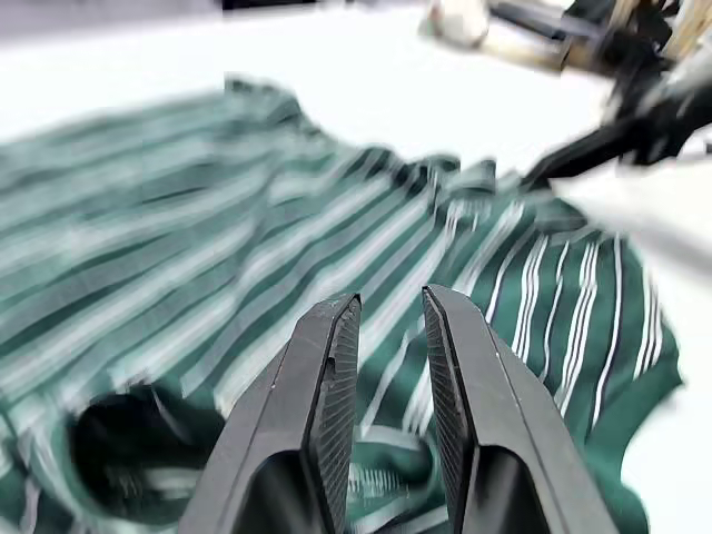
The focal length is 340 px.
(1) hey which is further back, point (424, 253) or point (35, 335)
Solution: Point (424, 253)
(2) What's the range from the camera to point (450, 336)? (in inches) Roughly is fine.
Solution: 3 in
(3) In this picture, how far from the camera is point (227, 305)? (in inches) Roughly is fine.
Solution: 7 in
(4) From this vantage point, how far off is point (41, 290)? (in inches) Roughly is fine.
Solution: 7 in
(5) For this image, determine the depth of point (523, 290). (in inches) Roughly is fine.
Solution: 8 in
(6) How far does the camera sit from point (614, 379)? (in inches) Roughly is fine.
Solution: 7 in
